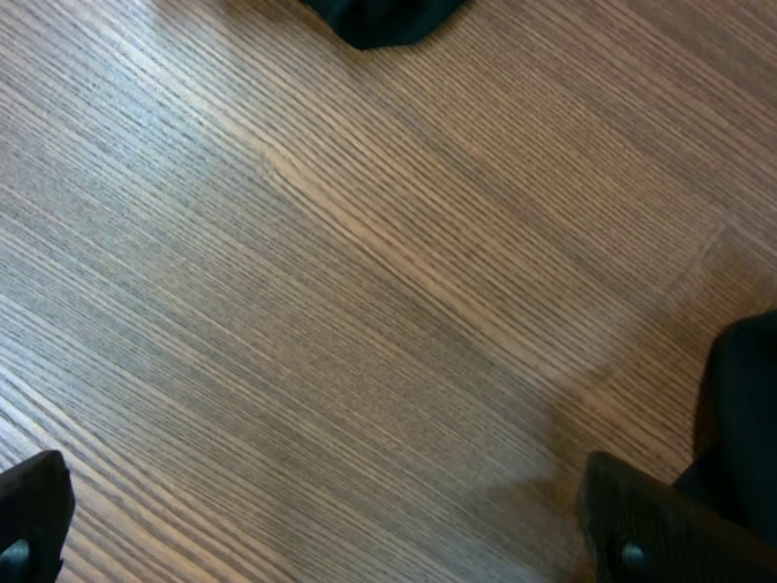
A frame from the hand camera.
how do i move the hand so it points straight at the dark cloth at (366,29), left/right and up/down 0.5 inches to the right and 2.9 inches up.
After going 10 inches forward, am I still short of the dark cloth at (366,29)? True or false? False.
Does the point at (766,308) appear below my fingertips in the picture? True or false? False.
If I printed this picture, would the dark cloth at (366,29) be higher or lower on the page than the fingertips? Higher.
